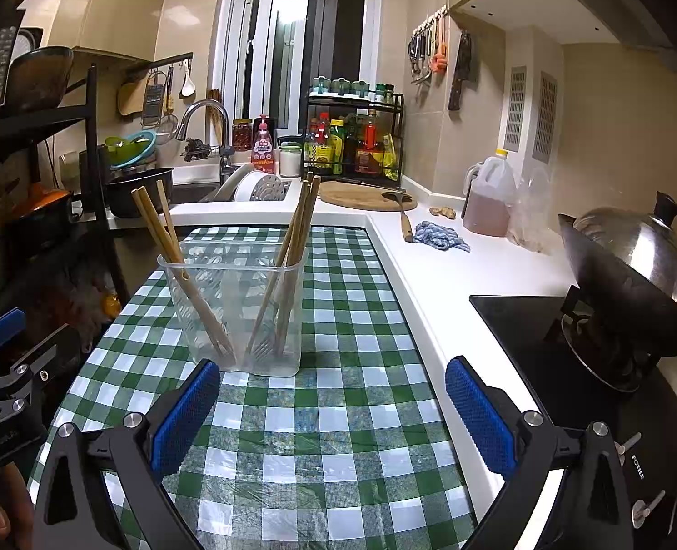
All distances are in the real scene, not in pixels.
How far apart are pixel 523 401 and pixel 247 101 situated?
4.790 feet

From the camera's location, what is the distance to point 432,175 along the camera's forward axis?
0.81m

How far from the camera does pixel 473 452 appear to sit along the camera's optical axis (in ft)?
0.62

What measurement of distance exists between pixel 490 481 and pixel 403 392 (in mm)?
161

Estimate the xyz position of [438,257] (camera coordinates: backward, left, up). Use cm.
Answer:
(-52.6, -19.6, 3.5)

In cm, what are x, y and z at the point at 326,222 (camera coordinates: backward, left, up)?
(-73.8, 3.1, 14.0)

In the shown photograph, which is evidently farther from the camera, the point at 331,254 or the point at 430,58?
the point at 430,58

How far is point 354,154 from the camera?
108.9 centimetres

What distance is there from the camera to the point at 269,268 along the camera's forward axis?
0.24 metres

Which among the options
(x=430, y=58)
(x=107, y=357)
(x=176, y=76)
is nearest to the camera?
(x=107, y=357)

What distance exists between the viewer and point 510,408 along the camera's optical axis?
0.234ft

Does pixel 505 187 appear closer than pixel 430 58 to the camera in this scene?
Yes

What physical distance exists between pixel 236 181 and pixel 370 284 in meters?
0.64

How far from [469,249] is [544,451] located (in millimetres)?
597

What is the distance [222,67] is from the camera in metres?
0.99

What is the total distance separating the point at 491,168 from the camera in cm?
64.3

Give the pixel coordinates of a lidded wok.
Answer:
[632, 269]

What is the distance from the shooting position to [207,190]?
39.11 inches
